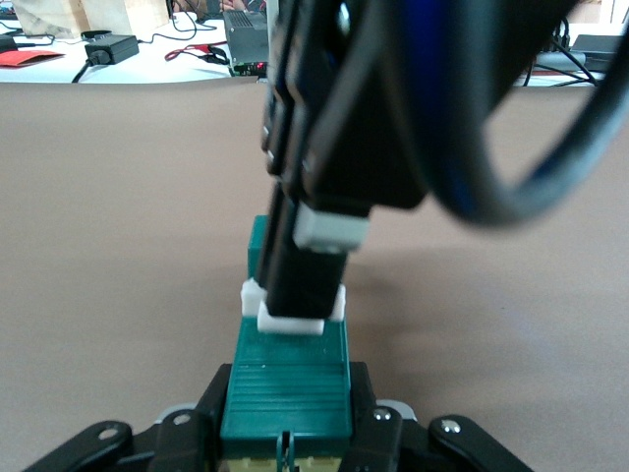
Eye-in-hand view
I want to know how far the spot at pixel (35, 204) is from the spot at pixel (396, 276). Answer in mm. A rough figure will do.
268 mm
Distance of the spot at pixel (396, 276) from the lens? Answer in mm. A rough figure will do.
221 mm
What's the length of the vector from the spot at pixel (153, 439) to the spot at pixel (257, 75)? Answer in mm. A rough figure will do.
553 mm
